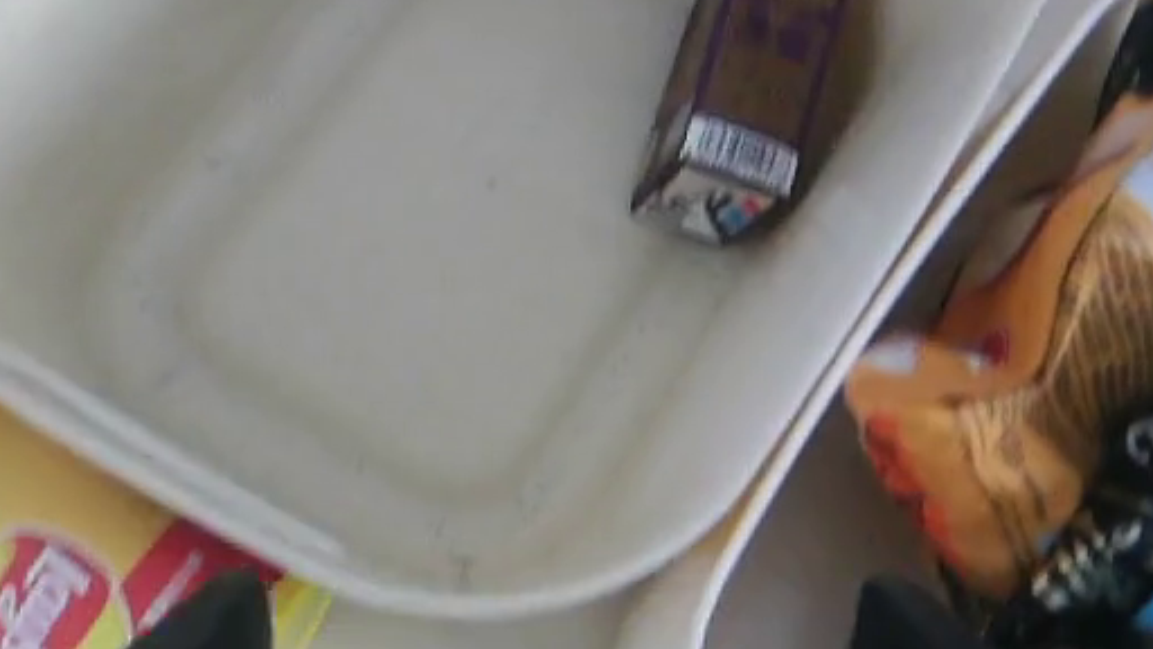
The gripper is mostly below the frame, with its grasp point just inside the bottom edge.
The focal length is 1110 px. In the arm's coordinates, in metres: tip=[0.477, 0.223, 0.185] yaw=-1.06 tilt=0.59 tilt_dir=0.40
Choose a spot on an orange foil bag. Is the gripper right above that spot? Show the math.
Orange foil bag: pixel (1079, 381)
Where the gripper would land: (511, 622)
Error right in the image ≈ 0.109 m
Error up in the image ≈ 0.050 m
Image right, in the arm's axes = (cos(yaw), sin(yaw)) = (cos(-1.06), sin(-1.06)) = (0.489, -0.872)
Image up, in the arm's axes = (-sin(yaw), cos(yaw)) = (0.872, 0.489)
Move = error right × image right + error up × image up = 0.109 × (0.489, -0.872) + 0.050 × (0.872, 0.489) = (0.097, -0.071) m
New position = tip + move = (0.477, 0.223) + (0.097, -0.071) = (0.574, 0.152) m
Length of the move = √(0.097² + (-0.071)²) = 0.120 m
Lined up (within 0.02 m)? 0.120 ≥ 0.02, so no
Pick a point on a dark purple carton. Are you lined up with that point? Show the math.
Dark purple carton: pixel (748, 75)
Where the gripper would land: (511, 622)
Error right in the image ≈ 0.059 m
Error up in the image ≈ 0.144 m
Image right, in the arm's axes = (cos(yaw), sin(yaw)) = (cos(-1.06), sin(-1.06)) = (0.489, -0.872)
Image up, in the arm's axes = (-sin(yaw), cos(yaw)) = (0.872, 0.489)
Move = error right × image right + error up × image up = 0.059 × (0.489, -0.872) + 0.144 × (0.872, 0.489) = (0.154, 0.019) m
New position = tip + move = (0.477, 0.223) + (0.154, 0.019) = (0.631, 0.242) m
Length of the move = √(0.154² + 0.019²) = 0.155 m
Lined up (within 0.02 m)? 0.155 ≥ 0.02, so no
